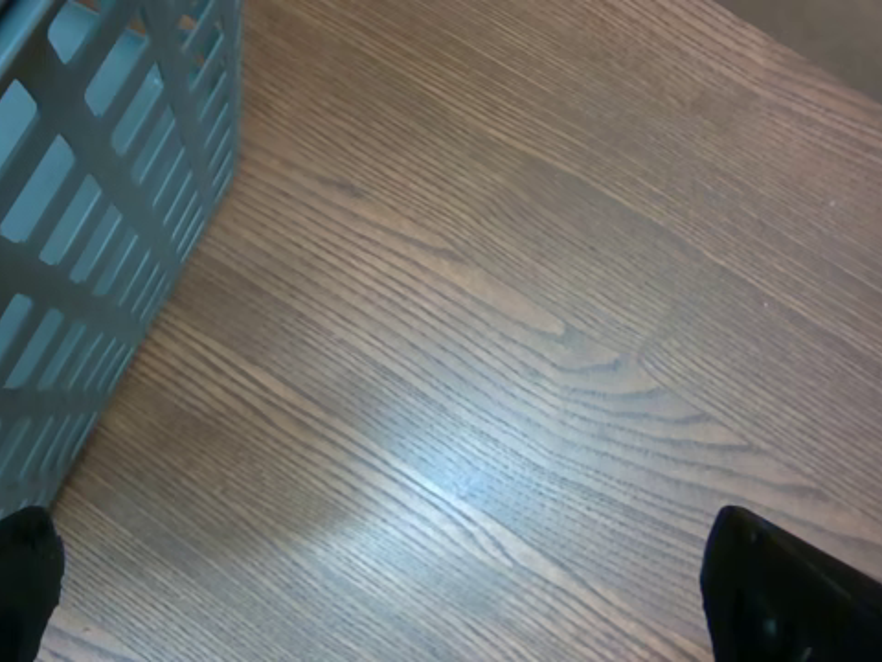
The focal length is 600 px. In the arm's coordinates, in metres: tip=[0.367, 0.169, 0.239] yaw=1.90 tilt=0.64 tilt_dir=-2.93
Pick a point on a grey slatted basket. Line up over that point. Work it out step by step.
Grey slatted basket: pixel (39, 273)
Going straight down, the gripper lands at: (313, 471)
Offset right in the picture ≈ -0.074 m
Offset up in the picture ≈ 0.057 m
Picture right, in the arm's axes = (cos(yaw), sin(yaw)) = (cos(1.90), sin(1.90)) = (-0.323, 0.946)
Picture up, in the arm's axes = (-sin(yaw), cos(yaw)) = (-0.946, -0.323)
Move = offset right × picture right + offset up × picture up = -0.074 × (-0.323, 0.946) + 0.057 × (-0.946, -0.323) = (-0.030, -0.088) m
New position = tip + move = (0.367, 0.169) + (-0.030, -0.088) = (0.337, 0.081) m
Length of the move = √((-0.030)² + (-0.088)²) = 0.093 m
Lined up to begin with (within 0.02 m)? 0.093 ≥ 0.02, so no
